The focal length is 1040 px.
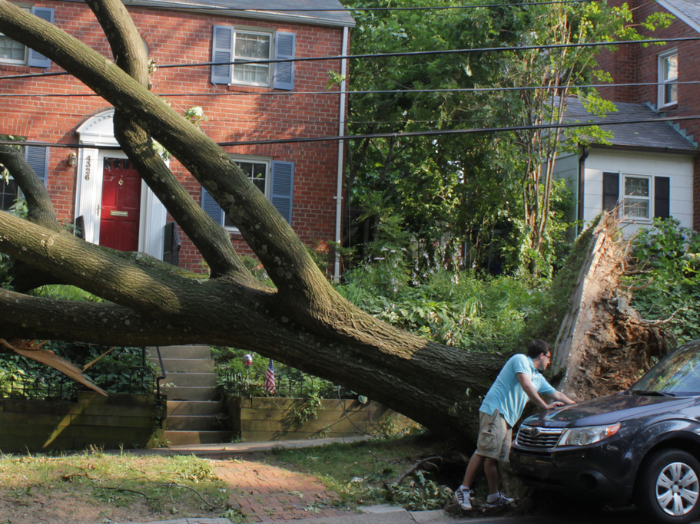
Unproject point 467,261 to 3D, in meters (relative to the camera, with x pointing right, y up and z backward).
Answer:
(2.35, 0.05, -21.86)

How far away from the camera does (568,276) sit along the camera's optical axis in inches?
480

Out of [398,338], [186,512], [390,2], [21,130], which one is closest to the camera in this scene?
[186,512]

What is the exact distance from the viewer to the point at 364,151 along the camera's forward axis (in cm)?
2265

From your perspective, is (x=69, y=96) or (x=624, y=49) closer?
(x=69, y=96)

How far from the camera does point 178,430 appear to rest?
13.7 m

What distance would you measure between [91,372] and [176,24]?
1025 centimetres

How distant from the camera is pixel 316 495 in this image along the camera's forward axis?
10.3 metres

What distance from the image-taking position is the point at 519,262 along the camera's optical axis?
20.4m

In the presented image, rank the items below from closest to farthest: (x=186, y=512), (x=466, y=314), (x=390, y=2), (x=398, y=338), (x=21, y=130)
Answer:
(x=186, y=512)
(x=398, y=338)
(x=466, y=314)
(x=21, y=130)
(x=390, y=2)

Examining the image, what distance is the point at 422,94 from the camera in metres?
21.8

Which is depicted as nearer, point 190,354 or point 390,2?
point 190,354

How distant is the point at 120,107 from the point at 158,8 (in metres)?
11.3

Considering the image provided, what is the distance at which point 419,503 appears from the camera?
1020 centimetres

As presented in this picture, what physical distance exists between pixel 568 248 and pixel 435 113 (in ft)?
12.3

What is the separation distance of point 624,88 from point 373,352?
796 inches

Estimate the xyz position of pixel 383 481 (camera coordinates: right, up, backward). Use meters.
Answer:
(0.30, -2.17, -10.75)

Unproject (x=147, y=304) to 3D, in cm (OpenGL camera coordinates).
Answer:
(-206, -44, -1051)

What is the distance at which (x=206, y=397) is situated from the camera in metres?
14.7

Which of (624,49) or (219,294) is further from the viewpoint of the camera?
(624,49)

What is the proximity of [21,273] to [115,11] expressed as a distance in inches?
139

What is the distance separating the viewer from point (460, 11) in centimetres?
2171

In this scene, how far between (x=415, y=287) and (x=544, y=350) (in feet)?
28.7
